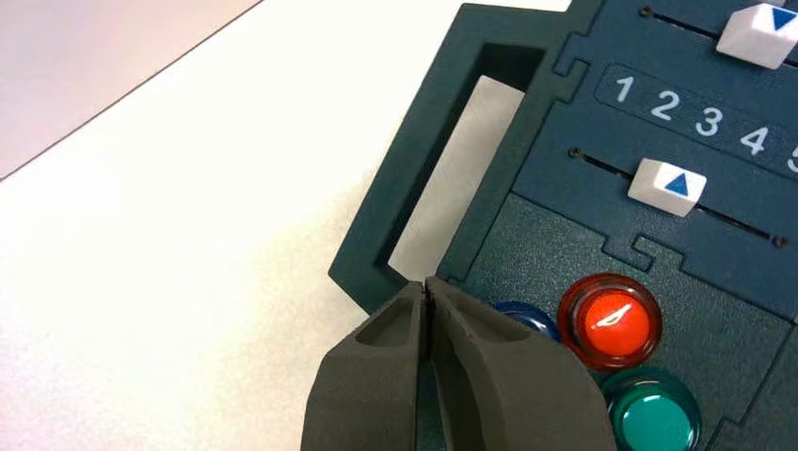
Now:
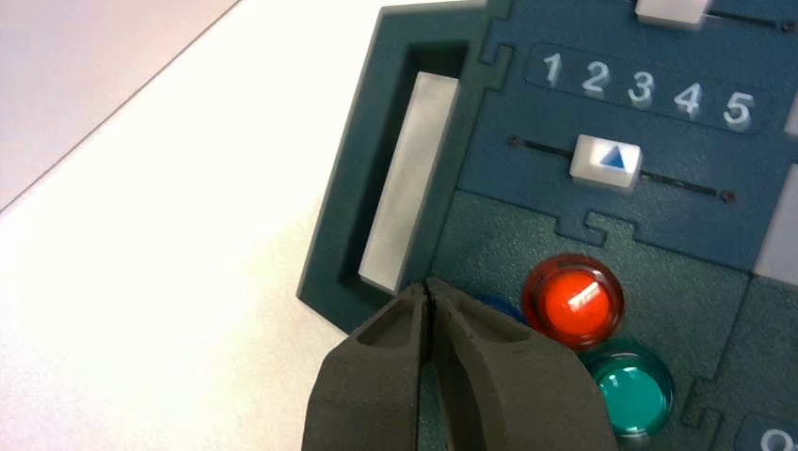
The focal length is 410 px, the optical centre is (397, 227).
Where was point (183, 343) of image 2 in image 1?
[174, 319]
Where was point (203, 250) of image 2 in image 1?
[206, 229]
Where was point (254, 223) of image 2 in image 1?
[258, 207]
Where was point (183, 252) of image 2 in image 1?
[186, 229]
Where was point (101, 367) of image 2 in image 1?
[89, 337]
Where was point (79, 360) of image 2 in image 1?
[68, 328]
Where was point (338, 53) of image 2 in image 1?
[355, 54]
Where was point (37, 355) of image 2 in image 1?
[25, 320]
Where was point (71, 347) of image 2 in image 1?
[61, 314]
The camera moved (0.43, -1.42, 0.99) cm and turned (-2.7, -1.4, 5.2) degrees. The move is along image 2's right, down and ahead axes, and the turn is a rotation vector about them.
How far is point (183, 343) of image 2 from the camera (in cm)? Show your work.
Match in image 1: (174, 319)
Lens distortion: small
Without the rotation = (174, 319) rotated by (2.7, 1.4, -5.2) degrees = (197, 317)
Disparity in y = 317 - 343 = -26 px
Pixels from centre = 317 - 227 = 90 px
Depth = (focal length * move down - pixels from centre * move ahead) / disparity = (410 * (-1.42) - 90 * 0.99) / (-26) = (-582.2 - 89.1) / (-26) = -671.3 / (-26) = 25.8 cm
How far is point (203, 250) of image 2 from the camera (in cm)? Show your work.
Match in image 1: (206, 229)
Lens distortion: small
Without the rotation = (206, 229) rotated by (2.7, 1.4, -5.2) degrees = (218, 226)
Disparity in y = 226 - 250 = -24 px
Pixels from centre = 226 - 227 = -1 px
Depth = (focal length * move down - pixels from centre * move ahead) / disparity = (410 * (-1.42) - (-1) * 0.99) / (-24) = (-582.2 - (-0.99)) / (-24) = -581.21 / (-24) = 24.2 cm
